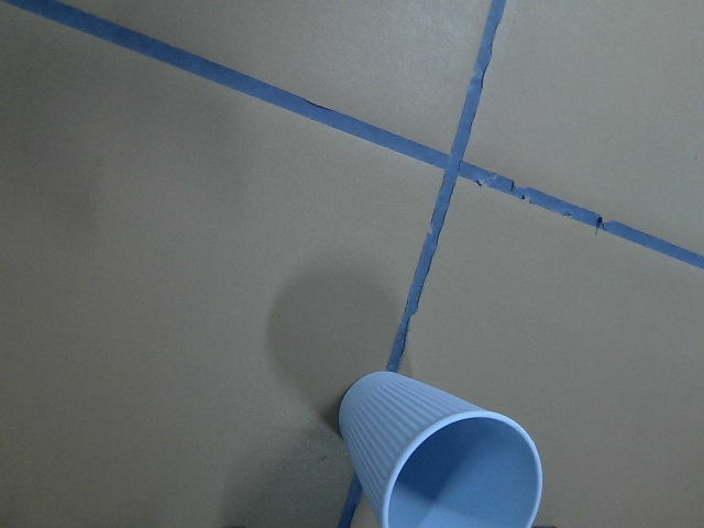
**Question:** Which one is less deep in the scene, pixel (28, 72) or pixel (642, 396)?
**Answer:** Pixel (28, 72)

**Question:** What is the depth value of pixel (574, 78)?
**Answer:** Roughly 13.9 in

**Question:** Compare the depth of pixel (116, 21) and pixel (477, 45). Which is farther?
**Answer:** Pixel (477, 45)

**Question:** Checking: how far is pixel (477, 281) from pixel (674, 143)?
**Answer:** Roughly 7.7 in

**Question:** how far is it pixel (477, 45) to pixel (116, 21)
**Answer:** Roughly 8.4 in

